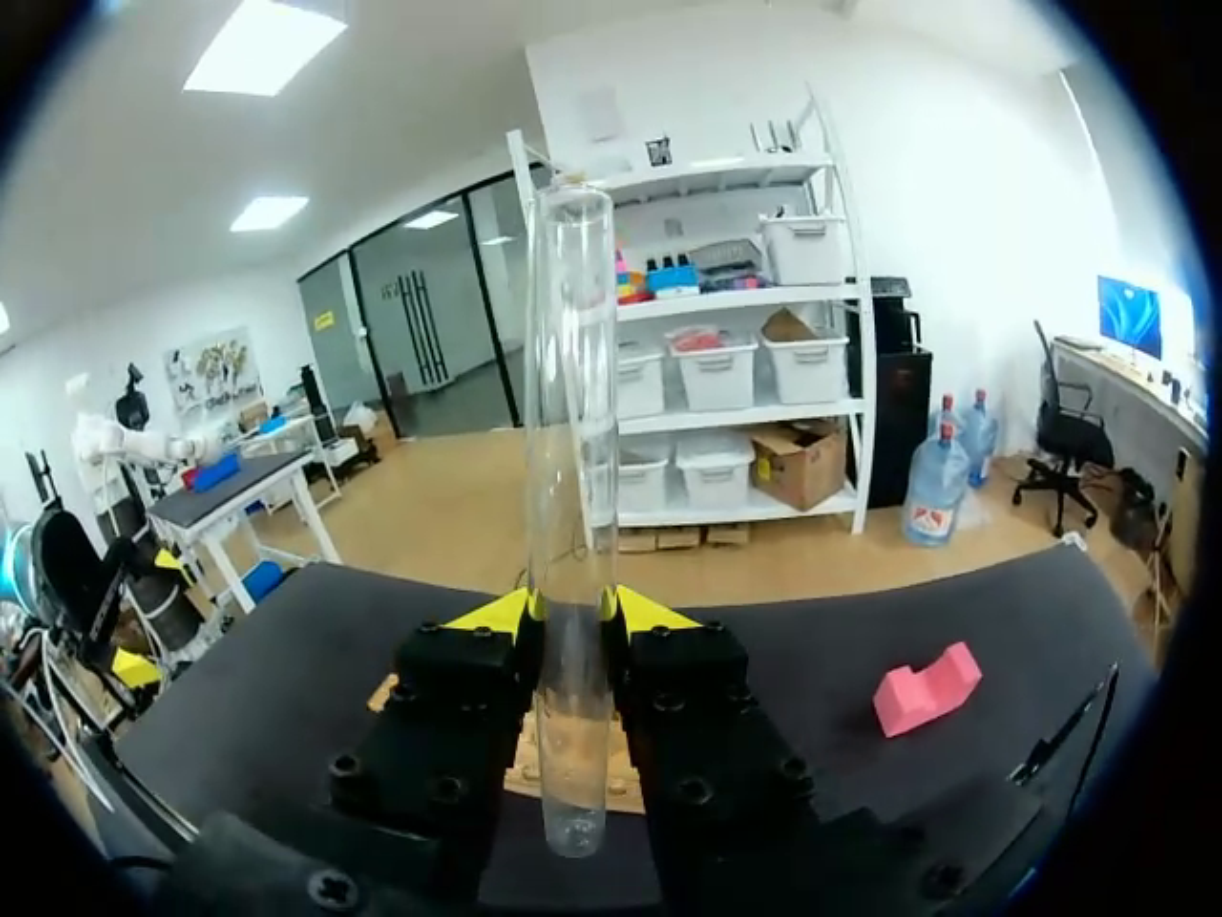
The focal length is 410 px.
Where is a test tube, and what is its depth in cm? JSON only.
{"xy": [568, 478], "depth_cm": 9.4}
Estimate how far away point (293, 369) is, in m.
3.862
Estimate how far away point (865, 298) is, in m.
1.054
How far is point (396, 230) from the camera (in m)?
3.140
